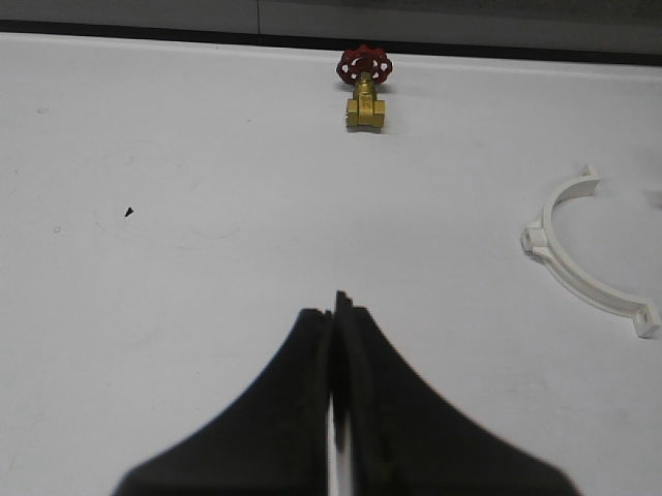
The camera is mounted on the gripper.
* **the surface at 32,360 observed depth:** 32.1 centimeters.
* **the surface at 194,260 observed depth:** 37.3 centimeters.
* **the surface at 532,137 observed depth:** 47.5 centimeters.
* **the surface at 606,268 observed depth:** 39.1 centimeters.
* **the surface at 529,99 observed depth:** 51.0 centimeters.
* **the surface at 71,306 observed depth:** 34.5 centimeters.
